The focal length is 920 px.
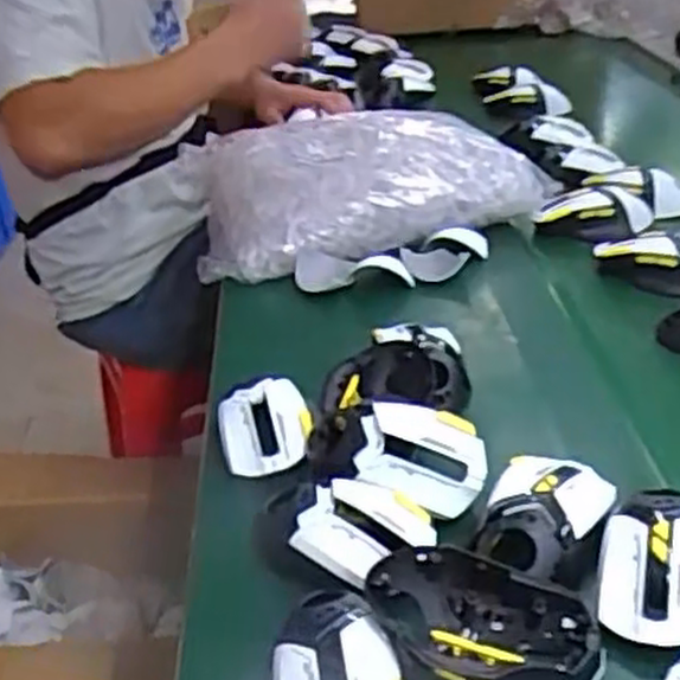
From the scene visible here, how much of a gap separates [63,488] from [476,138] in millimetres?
663

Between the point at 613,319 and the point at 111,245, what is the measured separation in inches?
28.50

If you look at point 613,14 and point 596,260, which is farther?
point 613,14

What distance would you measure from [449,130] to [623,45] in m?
0.774

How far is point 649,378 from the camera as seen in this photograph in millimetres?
796

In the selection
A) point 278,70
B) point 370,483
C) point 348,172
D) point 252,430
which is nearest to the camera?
point 370,483

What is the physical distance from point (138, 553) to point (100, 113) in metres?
0.516

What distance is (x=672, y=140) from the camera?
1.312 meters

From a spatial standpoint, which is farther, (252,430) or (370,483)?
(252,430)

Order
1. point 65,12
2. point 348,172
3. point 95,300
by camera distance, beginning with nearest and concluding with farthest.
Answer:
point 348,172, point 65,12, point 95,300

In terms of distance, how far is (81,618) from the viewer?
1064mm

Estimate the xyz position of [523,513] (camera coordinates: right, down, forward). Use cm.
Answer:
(10.4, 9.8, 52.1)

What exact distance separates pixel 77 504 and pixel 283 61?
0.830m

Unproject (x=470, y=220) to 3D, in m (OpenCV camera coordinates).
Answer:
(0.133, -0.121, 0.925)

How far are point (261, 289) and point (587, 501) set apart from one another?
1.388ft

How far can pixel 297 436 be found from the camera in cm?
62.6

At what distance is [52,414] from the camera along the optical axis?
7.415 feet

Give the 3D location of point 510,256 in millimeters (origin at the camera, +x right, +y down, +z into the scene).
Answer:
(172, -84, 921)

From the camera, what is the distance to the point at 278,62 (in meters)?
1.555

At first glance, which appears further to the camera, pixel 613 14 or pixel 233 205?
pixel 613 14

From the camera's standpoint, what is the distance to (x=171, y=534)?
1099 mm

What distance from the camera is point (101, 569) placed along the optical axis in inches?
44.13

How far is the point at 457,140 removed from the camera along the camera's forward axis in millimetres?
959
